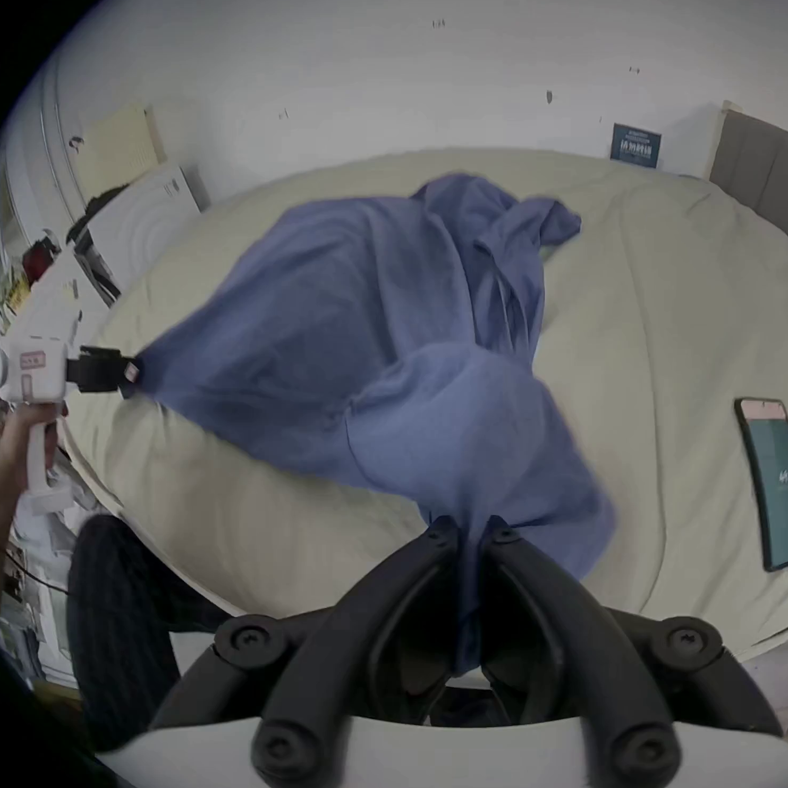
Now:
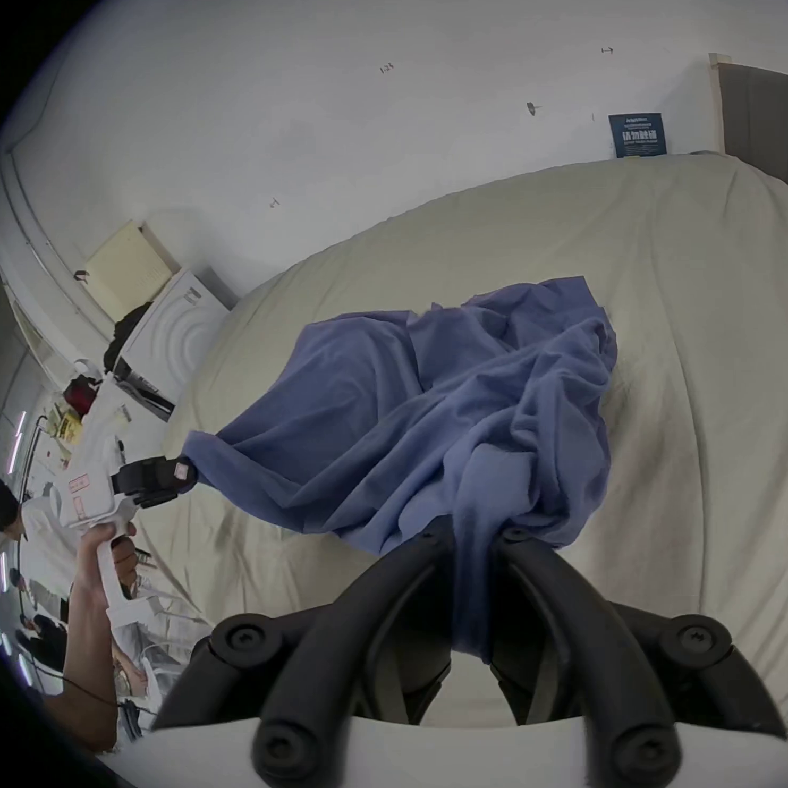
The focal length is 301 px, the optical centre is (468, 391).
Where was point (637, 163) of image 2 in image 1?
[626, 165]
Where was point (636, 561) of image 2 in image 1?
[591, 397]
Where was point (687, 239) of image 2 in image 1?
[652, 214]
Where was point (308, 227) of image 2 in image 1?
[305, 145]
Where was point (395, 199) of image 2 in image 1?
[397, 139]
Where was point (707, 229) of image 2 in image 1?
[671, 213]
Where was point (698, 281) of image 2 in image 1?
[655, 237]
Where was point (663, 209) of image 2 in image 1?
[638, 193]
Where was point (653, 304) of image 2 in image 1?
[614, 238]
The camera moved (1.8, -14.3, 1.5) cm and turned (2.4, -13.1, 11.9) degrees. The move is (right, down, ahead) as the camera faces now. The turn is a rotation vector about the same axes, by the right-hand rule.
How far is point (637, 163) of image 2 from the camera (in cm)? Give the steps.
Match in image 1: (626, 165)
Lens distortion: too large to triangulate
Depth ~ 54.6 cm
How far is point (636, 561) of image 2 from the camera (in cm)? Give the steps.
Match in image 1: (591, 397)
Lens distortion: too large to triangulate
Depth ~ 18.6 cm
